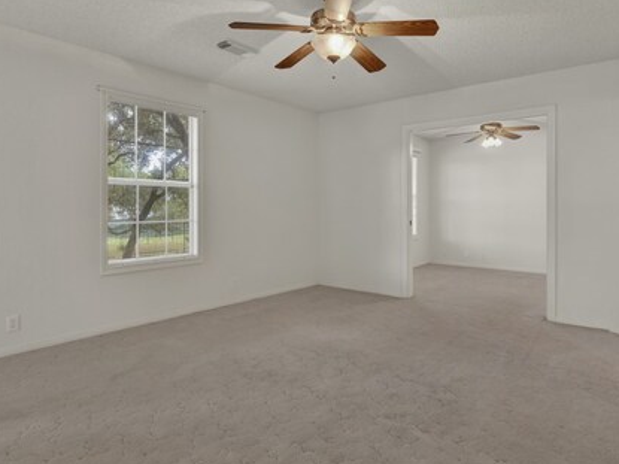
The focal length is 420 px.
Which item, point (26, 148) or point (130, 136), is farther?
point (130, 136)

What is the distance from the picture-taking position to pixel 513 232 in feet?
24.2

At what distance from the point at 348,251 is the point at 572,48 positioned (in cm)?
369

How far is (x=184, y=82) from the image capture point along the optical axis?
466 centimetres

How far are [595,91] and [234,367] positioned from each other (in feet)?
13.9

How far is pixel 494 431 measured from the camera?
7.39ft

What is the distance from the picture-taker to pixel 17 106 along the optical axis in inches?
141

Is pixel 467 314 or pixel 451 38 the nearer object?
pixel 451 38

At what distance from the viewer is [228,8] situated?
2960 millimetres

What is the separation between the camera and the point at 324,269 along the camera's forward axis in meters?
6.39

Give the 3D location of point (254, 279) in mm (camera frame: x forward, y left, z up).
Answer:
(5549, 696, -605)

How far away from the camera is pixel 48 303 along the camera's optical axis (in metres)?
3.83

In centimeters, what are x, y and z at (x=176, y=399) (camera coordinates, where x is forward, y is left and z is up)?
(278, 83, -105)

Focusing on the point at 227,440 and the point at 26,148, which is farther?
the point at 26,148

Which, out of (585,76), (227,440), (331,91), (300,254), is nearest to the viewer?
(227,440)

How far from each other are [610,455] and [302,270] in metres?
4.49

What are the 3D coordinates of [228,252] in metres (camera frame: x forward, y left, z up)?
(5.25, 0.97, -0.24)

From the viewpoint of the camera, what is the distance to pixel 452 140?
8.02 m

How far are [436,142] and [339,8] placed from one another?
6263mm

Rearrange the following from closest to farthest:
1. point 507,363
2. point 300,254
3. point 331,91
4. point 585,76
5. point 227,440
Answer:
point 227,440
point 507,363
point 585,76
point 331,91
point 300,254

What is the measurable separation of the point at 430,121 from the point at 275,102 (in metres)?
2.11

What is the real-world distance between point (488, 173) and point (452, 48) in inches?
183

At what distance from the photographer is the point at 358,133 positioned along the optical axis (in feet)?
19.2
